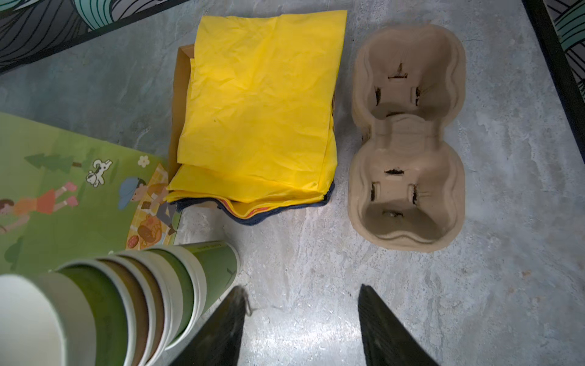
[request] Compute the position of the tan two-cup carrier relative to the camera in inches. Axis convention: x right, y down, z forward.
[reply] 4.3, -1.6, 8.0
